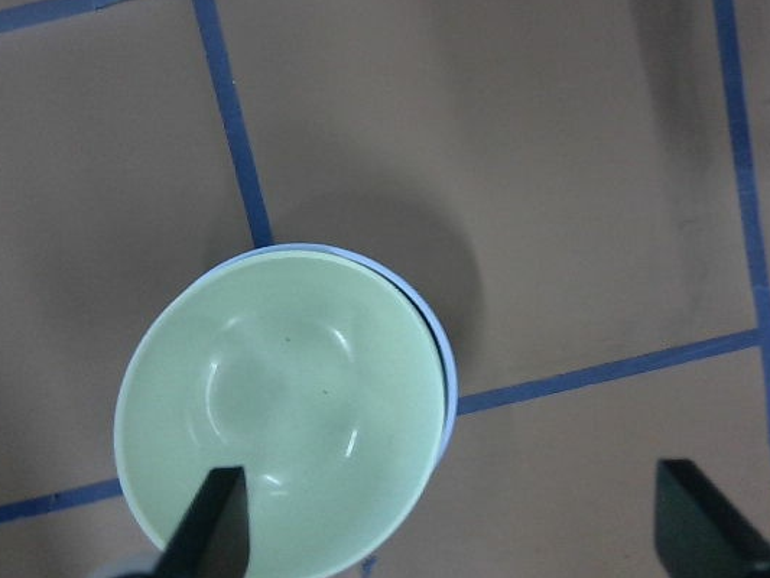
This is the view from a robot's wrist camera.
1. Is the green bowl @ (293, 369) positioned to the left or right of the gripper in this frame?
left
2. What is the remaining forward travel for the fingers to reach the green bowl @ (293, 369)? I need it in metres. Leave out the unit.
0.177
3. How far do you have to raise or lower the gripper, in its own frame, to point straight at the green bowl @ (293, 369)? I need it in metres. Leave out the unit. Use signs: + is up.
-0.030
